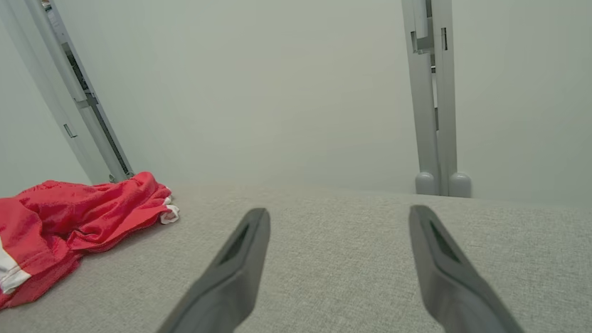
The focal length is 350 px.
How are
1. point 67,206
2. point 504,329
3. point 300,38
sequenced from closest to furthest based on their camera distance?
point 504,329
point 67,206
point 300,38

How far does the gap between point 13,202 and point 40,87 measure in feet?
2.082

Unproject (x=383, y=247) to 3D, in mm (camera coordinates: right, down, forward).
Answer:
(76, 70, 292)

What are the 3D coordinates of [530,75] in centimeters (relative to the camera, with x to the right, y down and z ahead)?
(37.1, -14.4, 53.2)

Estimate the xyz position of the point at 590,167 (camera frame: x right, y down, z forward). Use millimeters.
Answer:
(484, 0, 532)

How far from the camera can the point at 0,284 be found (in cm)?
35.2

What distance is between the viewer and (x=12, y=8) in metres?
0.927

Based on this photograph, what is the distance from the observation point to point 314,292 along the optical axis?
0.262 m

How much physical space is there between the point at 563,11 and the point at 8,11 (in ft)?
3.792

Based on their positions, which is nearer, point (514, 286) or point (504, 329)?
point (504, 329)

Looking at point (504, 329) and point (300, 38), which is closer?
point (504, 329)

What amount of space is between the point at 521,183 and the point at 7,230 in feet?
2.440

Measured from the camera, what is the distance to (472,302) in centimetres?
7.2

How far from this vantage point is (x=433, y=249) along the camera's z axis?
0.288 ft

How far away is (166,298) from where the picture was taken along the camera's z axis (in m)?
0.304

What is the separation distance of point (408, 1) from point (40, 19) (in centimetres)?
107.5

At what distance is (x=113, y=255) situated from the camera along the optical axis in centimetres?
40.7

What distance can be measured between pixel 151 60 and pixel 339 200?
79.5cm

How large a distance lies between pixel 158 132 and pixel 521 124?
96.9 cm

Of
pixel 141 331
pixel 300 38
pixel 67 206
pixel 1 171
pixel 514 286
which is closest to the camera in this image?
pixel 514 286

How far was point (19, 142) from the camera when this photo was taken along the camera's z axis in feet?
2.788

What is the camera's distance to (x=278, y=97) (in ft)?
2.686
